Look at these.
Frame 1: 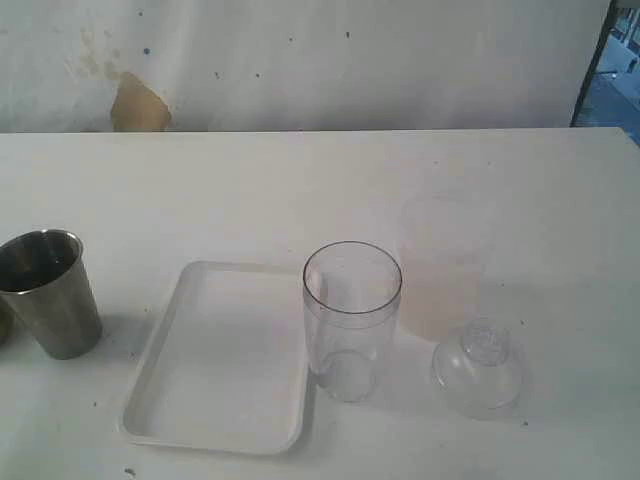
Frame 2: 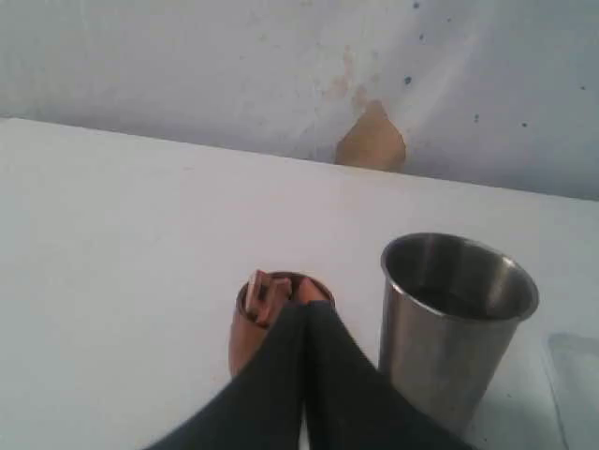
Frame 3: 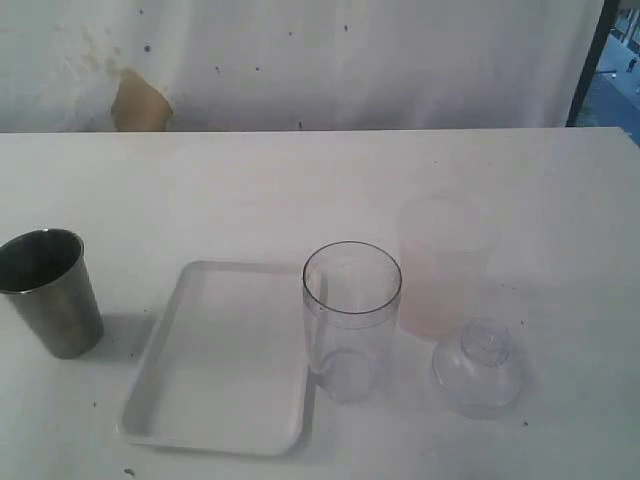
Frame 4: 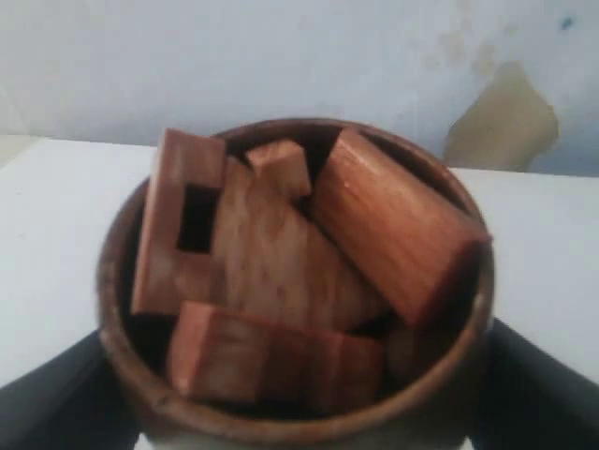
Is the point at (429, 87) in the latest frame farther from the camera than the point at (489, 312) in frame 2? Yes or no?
yes
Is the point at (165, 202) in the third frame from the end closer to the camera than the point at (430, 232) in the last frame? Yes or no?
no
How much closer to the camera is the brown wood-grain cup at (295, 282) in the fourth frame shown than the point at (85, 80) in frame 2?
25.6 inches
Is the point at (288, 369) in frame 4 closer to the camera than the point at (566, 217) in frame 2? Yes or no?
yes
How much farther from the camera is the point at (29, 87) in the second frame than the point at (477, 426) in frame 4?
26.0 inches
